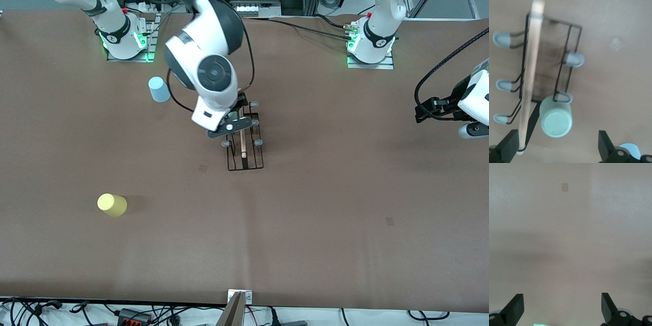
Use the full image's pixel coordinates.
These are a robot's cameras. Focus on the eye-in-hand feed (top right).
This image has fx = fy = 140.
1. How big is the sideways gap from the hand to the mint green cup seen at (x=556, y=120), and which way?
It's 1.0 centimeters to the left.
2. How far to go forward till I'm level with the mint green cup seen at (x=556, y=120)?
The mint green cup seen at (x=556, y=120): 5.5 centimeters.
